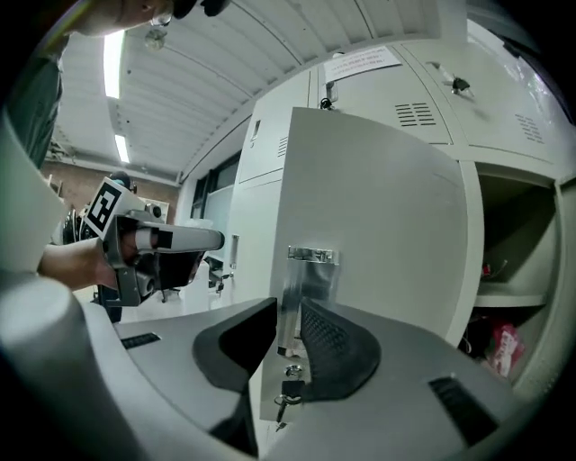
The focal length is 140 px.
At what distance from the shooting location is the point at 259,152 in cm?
39.1

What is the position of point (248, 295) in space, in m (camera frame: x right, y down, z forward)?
(-0.110, 0.177, 0.343)

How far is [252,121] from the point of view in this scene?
0.463m

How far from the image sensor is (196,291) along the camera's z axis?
126.3 cm

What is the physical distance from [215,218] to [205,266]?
1190mm

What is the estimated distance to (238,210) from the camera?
0.415 metres

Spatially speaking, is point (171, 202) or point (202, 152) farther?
point (171, 202)

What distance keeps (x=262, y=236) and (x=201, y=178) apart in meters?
3.876

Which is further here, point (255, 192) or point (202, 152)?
point (202, 152)

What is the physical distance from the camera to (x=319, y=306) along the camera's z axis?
3.45 inches

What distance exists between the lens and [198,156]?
2.357 meters

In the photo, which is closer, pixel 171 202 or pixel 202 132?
pixel 202 132

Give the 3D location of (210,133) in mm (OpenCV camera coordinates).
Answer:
(-1377, -1694, 1874)

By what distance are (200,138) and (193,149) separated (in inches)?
18.26

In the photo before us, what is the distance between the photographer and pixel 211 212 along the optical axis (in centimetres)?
243.3

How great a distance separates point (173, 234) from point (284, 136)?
0.354m

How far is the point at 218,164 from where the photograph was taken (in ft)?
8.047
